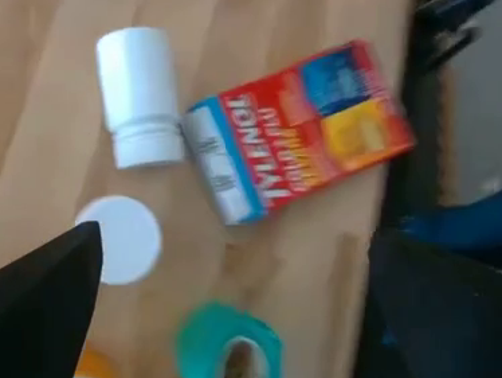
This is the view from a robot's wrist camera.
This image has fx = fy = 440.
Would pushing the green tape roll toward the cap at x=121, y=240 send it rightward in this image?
no

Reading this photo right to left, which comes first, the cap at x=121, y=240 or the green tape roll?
the green tape roll

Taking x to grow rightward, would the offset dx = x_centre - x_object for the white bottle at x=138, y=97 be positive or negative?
positive

